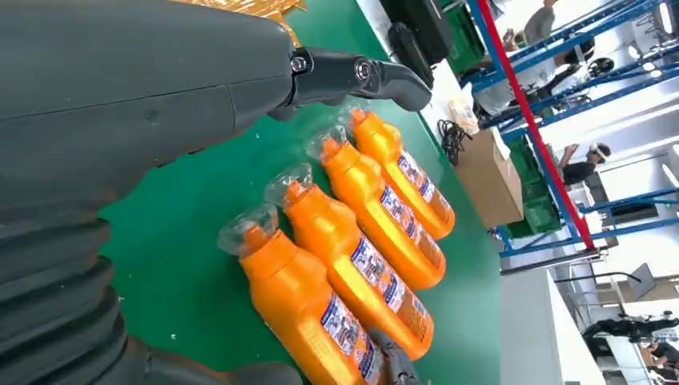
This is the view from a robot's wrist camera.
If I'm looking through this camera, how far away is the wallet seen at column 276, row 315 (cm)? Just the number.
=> no wallet in view
Work out how far the bottles seen at column 307, row 313 is from the surface at column 250, row 208. (in cm) Just the number.
=> 13.4
